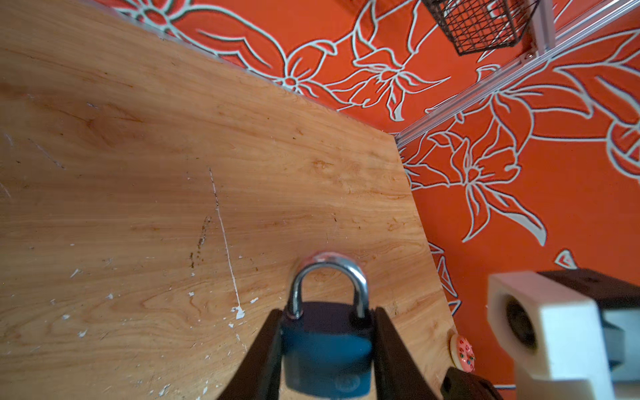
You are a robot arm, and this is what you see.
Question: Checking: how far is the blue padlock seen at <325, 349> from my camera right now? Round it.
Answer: Looks like 3 in.

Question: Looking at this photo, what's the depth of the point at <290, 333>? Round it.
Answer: About 3 in.

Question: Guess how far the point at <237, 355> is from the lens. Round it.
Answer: That's 10 in.

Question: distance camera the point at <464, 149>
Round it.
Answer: It's roughly 26 in from the lens.

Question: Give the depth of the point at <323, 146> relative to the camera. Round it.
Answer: That's 19 in.

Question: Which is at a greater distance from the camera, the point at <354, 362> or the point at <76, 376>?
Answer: the point at <76, 376>

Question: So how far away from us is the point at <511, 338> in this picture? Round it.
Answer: It's 4 in away.

